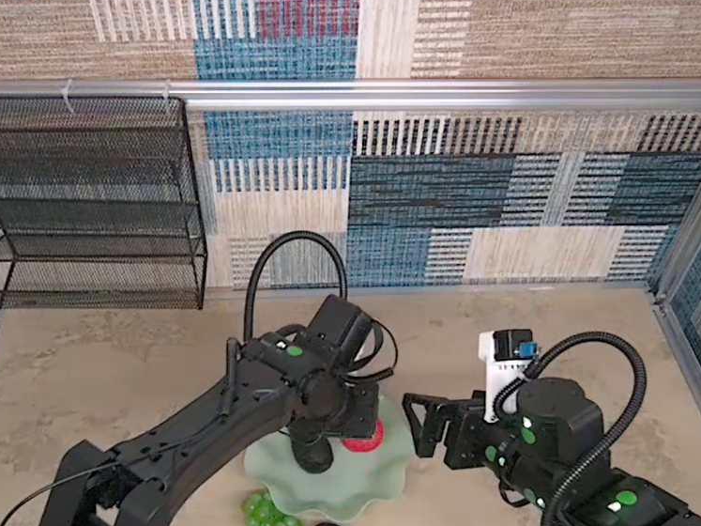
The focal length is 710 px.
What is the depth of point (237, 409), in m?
0.613
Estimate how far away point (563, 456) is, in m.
0.599
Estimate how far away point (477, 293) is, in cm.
124.1
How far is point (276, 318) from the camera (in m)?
1.213
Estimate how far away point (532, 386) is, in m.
0.627
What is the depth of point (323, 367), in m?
0.687
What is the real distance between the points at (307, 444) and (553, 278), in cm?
57.9
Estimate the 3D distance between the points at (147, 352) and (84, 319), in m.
0.136
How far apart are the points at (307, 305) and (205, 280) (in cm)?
17.9
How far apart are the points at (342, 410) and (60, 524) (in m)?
0.351
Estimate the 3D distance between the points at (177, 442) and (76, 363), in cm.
64.6
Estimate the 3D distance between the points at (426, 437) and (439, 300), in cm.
56.6
